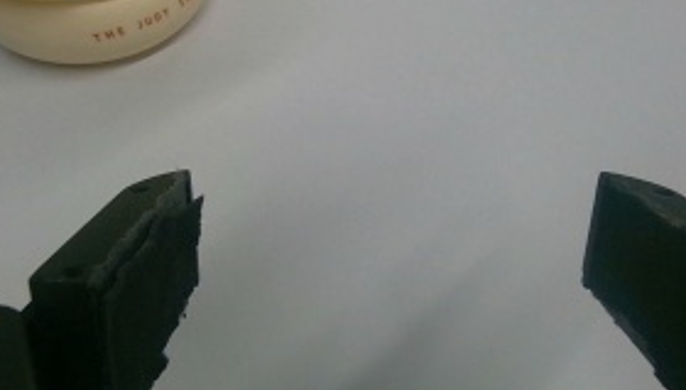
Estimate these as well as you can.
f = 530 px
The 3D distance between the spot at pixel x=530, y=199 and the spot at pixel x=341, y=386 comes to 4 inches.
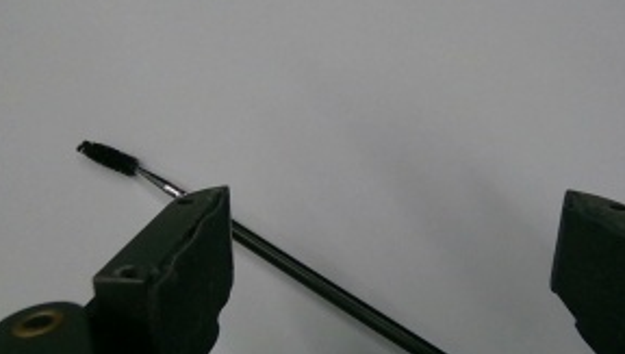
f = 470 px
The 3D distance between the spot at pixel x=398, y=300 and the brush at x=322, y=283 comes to 1 inch.
